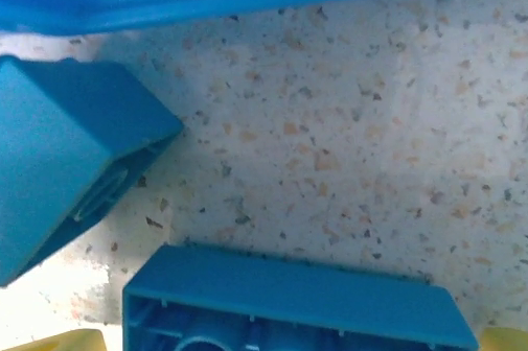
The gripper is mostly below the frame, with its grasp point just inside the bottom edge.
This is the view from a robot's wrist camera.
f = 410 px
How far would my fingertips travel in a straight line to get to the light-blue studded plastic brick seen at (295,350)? ~1.9 centimeters
